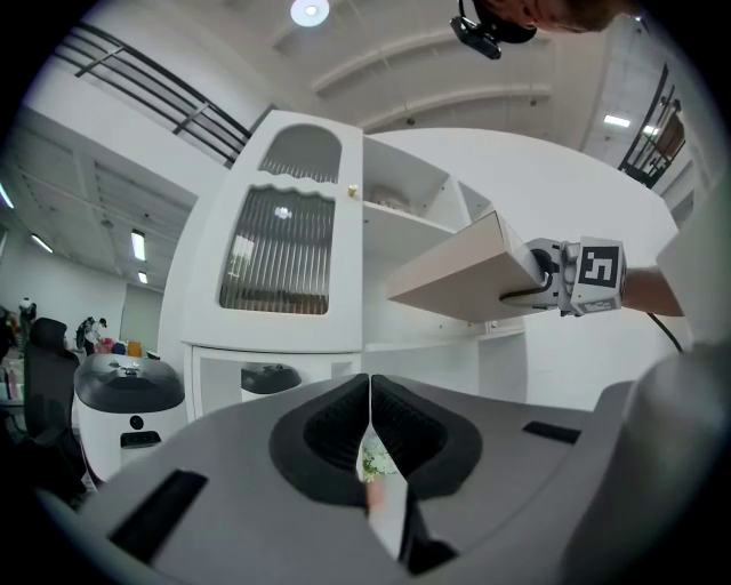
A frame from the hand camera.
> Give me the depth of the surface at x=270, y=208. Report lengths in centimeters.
28 centimeters
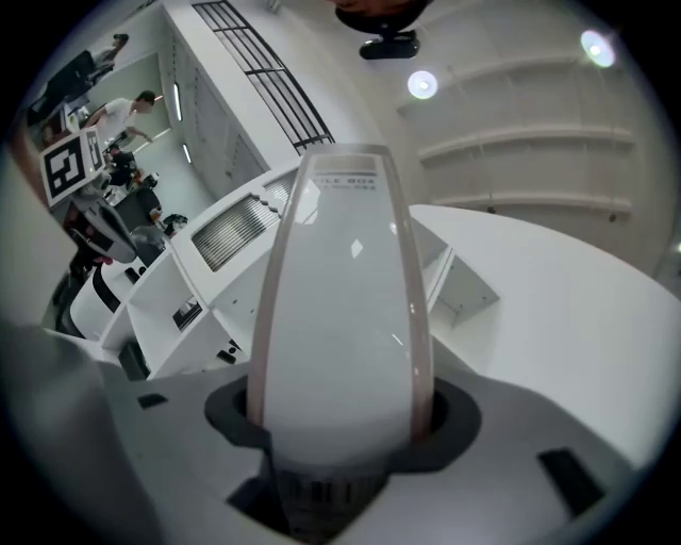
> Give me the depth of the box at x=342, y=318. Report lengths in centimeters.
7 centimeters
